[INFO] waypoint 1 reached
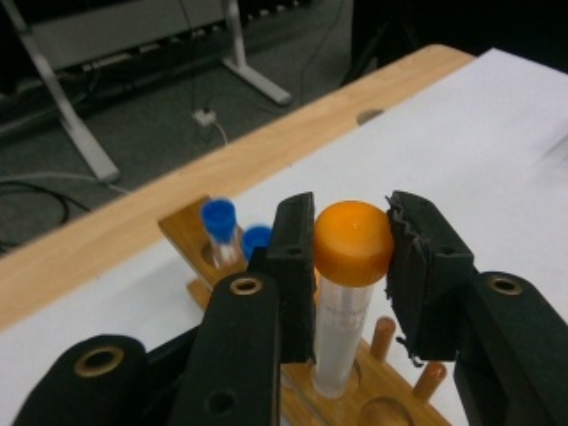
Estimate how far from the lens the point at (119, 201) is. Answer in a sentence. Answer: It's about 40.5 cm away.
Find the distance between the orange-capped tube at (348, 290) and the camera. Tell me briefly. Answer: Roughly 9.0 cm from the viewpoint.
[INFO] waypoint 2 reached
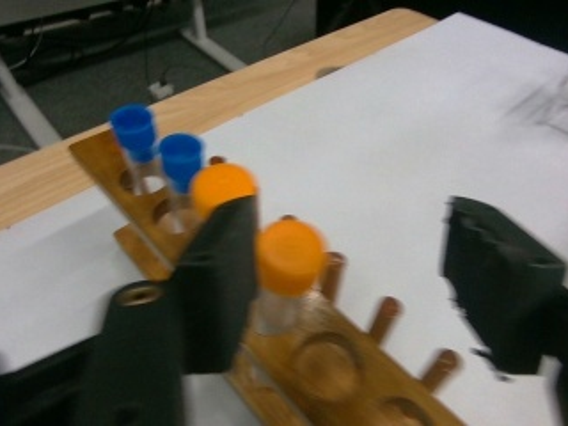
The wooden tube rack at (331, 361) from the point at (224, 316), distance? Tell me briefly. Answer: approx 6.8 cm
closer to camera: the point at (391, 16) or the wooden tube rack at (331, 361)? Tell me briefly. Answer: Should be the wooden tube rack at (331, 361).
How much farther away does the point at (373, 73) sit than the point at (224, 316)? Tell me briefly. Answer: About 34.8 cm further away.
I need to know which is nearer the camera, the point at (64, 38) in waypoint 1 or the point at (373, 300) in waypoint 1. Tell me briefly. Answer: The point at (373, 300) in waypoint 1, it seems.
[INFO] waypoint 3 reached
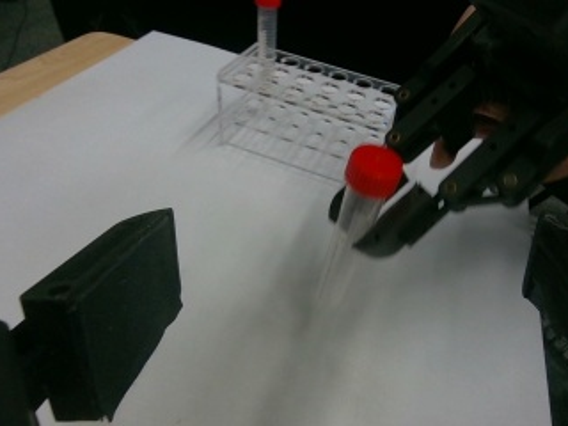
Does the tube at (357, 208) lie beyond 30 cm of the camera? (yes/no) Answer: No.
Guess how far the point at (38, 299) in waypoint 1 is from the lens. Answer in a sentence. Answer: The point at (38, 299) in waypoint 1 sits about 33.1 cm away.
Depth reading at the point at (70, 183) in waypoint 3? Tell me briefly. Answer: Close to 33.1 cm.
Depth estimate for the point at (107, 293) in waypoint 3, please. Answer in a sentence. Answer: I'd estimate 6.9 cm.
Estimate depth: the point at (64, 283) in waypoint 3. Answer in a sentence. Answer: I'd estimate 6.5 cm.
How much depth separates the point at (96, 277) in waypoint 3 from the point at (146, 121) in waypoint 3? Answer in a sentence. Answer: It's 33.2 cm deeper.
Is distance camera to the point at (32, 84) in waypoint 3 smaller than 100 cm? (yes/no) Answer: Yes.
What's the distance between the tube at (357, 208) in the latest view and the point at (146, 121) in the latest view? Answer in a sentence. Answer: It comes to 30.4 cm.
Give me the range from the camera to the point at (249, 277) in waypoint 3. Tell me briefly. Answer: 27.8 cm from the camera.
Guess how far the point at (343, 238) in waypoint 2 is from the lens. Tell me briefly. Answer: Roughly 27.0 cm.
